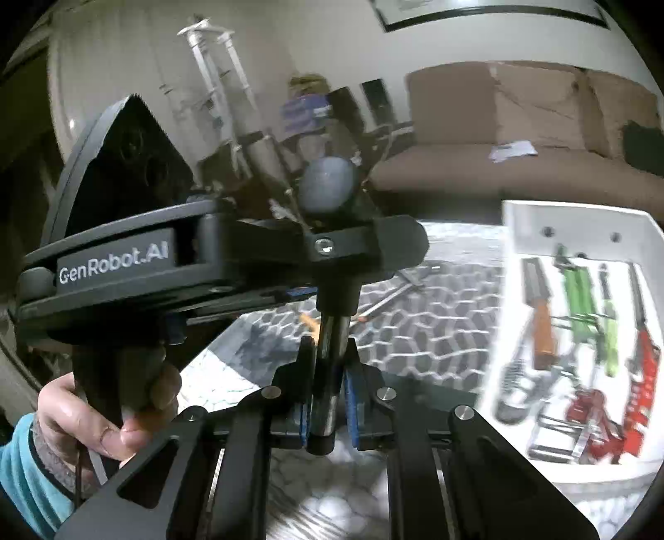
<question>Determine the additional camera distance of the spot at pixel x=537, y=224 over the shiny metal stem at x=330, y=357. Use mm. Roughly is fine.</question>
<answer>~210 millimetres</answer>
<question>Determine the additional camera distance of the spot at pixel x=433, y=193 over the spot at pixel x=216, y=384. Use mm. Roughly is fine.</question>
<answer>~594 millimetres</answer>
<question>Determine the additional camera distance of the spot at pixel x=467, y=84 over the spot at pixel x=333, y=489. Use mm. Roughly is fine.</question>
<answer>~758 millimetres</answer>
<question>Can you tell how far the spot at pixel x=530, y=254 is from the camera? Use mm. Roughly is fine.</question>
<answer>~335 millimetres</answer>
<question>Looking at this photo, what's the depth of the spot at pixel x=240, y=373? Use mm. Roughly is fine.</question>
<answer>~355 millimetres</answer>
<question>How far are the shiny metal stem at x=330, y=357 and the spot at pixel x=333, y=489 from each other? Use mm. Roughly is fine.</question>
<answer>~196 millimetres</answer>
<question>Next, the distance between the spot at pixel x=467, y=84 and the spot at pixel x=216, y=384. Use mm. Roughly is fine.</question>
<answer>~1646 millimetres</answer>
